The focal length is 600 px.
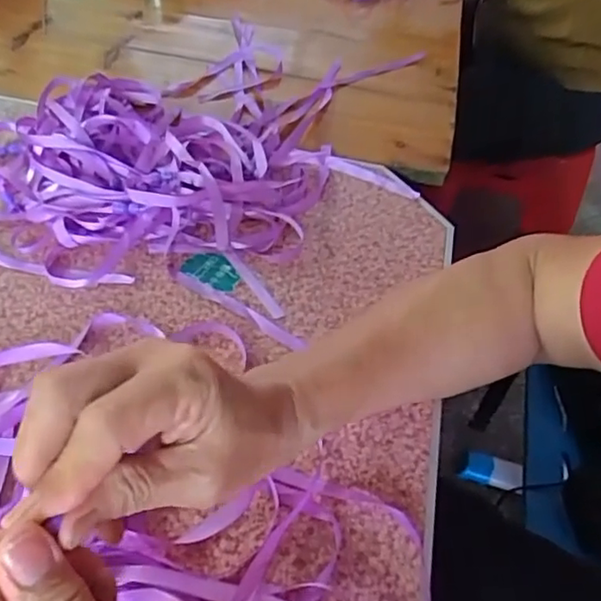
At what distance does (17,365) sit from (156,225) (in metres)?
0.153

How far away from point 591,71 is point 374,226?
2.071ft

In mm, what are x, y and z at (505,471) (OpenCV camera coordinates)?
(364, 303, 1109)

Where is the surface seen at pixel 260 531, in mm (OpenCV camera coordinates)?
(-23, 128, 339)

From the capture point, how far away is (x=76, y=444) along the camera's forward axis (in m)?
0.214

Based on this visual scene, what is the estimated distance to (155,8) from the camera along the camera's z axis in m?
0.729

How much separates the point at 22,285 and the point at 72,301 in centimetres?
4.3

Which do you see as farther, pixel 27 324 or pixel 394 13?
pixel 394 13

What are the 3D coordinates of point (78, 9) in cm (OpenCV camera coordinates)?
(-27.8, -36.4, 71.5)

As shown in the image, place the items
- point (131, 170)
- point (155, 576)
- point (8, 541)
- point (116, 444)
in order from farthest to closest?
1. point (131, 170)
2. point (155, 576)
3. point (116, 444)
4. point (8, 541)

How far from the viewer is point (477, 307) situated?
1.208 feet

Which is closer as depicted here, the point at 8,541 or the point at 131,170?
the point at 8,541

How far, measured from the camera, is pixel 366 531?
0.343 m

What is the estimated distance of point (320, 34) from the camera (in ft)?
2.315

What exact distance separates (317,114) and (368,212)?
0.150 m

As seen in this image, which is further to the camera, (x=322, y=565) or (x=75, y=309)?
(x=75, y=309)

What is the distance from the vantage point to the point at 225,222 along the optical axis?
0.475m

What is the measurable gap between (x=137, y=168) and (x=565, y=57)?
711 millimetres

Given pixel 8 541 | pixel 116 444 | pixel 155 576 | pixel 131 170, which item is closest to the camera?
pixel 8 541

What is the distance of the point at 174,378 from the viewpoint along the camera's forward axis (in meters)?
0.236

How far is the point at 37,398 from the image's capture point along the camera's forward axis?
221 mm

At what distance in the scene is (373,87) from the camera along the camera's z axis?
64.1cm

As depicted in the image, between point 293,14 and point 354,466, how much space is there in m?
0.582
